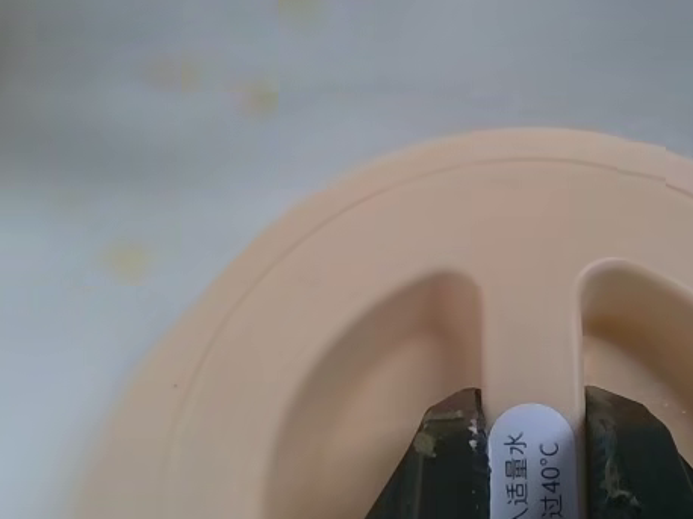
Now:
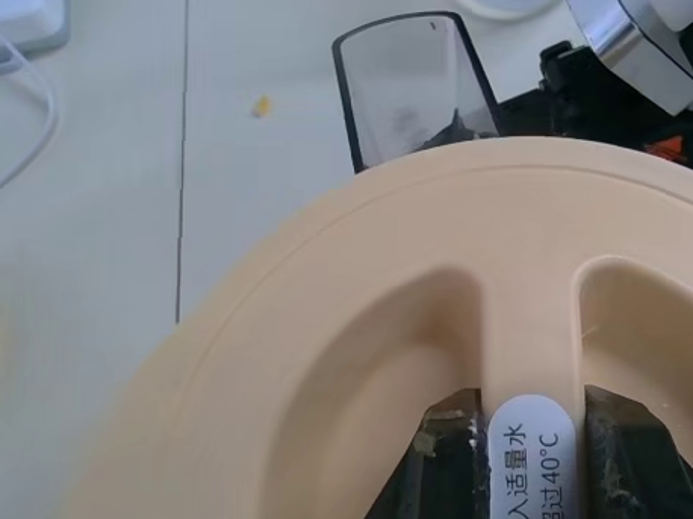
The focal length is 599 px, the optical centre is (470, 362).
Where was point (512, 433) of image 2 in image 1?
moved
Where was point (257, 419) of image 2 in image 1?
moved
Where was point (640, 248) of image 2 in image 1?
moved
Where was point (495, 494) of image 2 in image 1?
moved
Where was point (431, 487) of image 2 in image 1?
on the gripper
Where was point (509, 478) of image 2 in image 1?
moved
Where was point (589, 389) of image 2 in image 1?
moved
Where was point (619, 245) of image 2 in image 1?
moved
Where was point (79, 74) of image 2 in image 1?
out of view
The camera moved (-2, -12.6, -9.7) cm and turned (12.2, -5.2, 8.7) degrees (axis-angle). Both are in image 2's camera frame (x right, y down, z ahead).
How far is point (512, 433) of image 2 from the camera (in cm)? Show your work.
Same point in image 1: it moved, so can't triangulate
Estimated depth ≈ 8.7 cm
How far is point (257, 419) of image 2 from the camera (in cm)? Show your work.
Same point in image 1: it moved, so can't triangulate
Estimated depth ≈ 9.4 cm
